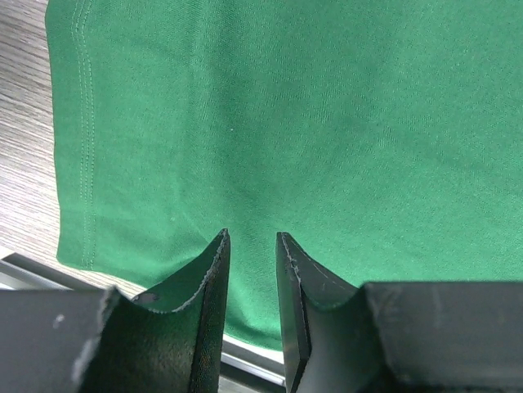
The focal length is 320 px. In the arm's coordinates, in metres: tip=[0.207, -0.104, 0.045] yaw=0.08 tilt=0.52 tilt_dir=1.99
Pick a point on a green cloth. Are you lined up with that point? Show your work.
Green cloth: at (355, 126)
Where the gripper would land: (266, 208)
Error right in the image ≈ 0.043 m
Error up in the image ≈ 0.048 m
Image right, in the arm's axes = (cos(yaw), sin(yaw)) = (cos(0.08), sin(0.08)) = (0.997, 0.080)
Image up, in the arm's axes = (-sin(yaw), cos(yaw)) = (-0.080, 0.997)
Move = error right * image right + error up * image up = 0.043 * (0.997, 0.080) + 0.048 * (-0.080, 0.997) = (0.039, 0.051) m
Goal = tip + move = (0.207, -0.104) + (0.039, 0.051) = (0.246, -0.053) m
Length of the move = sqrt(0.039^2 + 0.051^2) = 0.064 m
Lined up (within 0.02 m)? 0.064 >= 0.02, so no
